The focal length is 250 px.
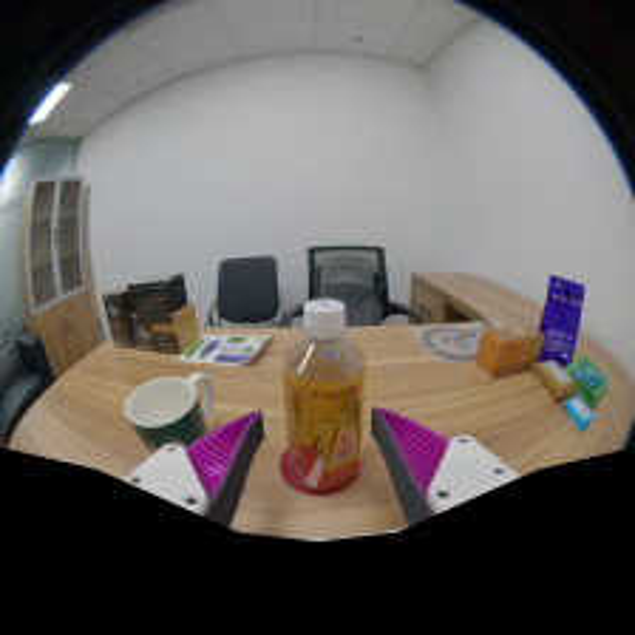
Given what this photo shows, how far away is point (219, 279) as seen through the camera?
1.422m

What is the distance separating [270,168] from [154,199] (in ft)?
3.011

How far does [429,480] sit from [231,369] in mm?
422

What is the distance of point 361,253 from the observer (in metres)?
1.322

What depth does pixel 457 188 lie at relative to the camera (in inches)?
54.87

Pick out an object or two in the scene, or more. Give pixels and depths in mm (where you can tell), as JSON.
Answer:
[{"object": "wooden table", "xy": [341, 511], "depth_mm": 181}, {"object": "orange box", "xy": [508, 352], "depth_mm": 341}, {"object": "plate", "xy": [454, 341], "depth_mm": 513}, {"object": "blue packet", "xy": [562, 318]}, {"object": "green mug", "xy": [165, 412], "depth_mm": 237}, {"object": "dark box", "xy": [148, 313], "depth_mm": 451}]

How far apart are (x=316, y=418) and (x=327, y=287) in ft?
3.476

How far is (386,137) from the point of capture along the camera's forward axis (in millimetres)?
1324

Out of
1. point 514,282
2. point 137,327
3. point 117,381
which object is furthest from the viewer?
point 514,282

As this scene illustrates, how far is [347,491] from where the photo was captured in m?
0.205

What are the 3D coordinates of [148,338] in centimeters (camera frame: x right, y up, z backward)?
(-39.6, -5.3, -47.5)

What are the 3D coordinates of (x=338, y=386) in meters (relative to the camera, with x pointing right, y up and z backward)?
(0.013, -0.047, -0.158)

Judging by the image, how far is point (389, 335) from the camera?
0.564 meters

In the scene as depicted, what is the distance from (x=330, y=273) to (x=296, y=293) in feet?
1.552

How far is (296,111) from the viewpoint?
1232 mm

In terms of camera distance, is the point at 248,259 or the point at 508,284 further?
the point at 248,259

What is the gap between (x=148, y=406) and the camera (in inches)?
8.64

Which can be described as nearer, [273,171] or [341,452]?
[341,452]
